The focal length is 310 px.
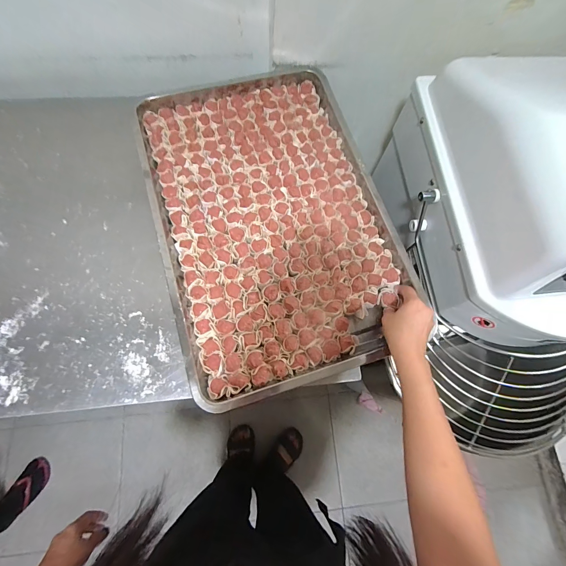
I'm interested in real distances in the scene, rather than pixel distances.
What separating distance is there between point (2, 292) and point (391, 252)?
25.54 inches

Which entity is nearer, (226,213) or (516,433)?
(226,213)

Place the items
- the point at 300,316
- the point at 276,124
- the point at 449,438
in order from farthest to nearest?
1. the point at 276,124
2. the point at 300,316
3. the point at 449,438

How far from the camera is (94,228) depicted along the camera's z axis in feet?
1.828

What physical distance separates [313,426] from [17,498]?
104.8cm

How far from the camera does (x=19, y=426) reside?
1.168m

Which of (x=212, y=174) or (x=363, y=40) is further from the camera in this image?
(x=363, y=40)

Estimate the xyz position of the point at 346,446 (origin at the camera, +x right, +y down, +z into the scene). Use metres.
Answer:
(0.246, 0.638, 1.215)

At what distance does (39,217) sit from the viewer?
0.554 m

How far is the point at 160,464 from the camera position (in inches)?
45.06

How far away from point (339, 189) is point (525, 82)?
0.361m

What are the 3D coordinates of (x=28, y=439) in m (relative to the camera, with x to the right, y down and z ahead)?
(-0.957, 0.590, 1.170)

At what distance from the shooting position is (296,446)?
115.5 cm

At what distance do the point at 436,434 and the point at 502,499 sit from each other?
4.303 ft

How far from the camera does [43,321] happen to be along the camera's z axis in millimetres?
505

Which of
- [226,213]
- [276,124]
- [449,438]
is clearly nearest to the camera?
[449,438]

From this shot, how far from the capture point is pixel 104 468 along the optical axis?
111.4 cm

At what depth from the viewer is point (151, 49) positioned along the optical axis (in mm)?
651

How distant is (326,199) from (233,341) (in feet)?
0.996

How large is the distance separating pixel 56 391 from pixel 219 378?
0.823ft

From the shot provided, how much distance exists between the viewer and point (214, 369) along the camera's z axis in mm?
469

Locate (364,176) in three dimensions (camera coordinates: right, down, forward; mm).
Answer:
(151, -196, 576)

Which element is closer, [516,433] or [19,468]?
[516,433]
